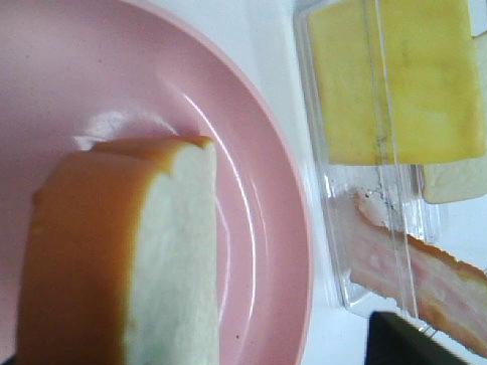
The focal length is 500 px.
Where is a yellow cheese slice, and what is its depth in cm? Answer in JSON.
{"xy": [430, 50], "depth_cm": 21.2}
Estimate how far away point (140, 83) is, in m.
0.19
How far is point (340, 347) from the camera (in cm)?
30.6
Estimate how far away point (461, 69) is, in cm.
20.8
